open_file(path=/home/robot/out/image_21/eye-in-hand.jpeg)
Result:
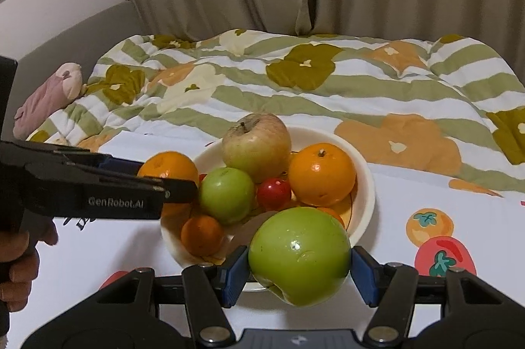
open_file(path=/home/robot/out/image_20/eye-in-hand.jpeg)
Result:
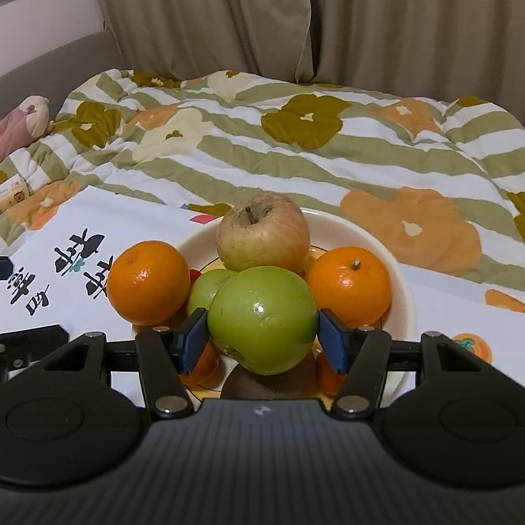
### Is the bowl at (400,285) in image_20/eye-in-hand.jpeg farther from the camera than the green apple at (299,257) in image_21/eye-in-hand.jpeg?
Yes

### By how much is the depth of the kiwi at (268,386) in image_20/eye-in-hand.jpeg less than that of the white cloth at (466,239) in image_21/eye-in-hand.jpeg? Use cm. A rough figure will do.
7cm

